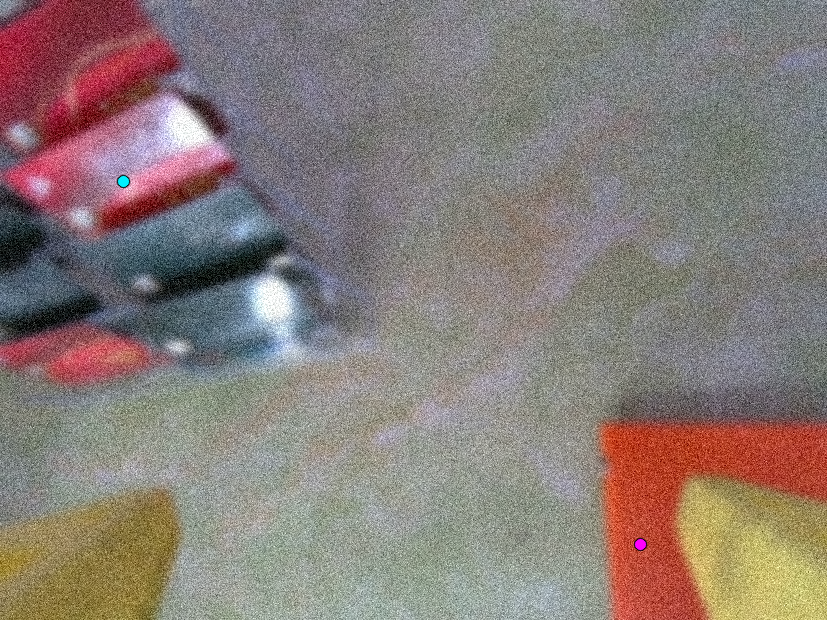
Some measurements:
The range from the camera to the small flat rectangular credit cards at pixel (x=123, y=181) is one hundred eighty-one millimetres.
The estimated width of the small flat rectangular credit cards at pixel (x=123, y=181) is thirty-eight millimetres.
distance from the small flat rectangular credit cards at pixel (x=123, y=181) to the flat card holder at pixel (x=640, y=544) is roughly two hundred eighteen millimetres
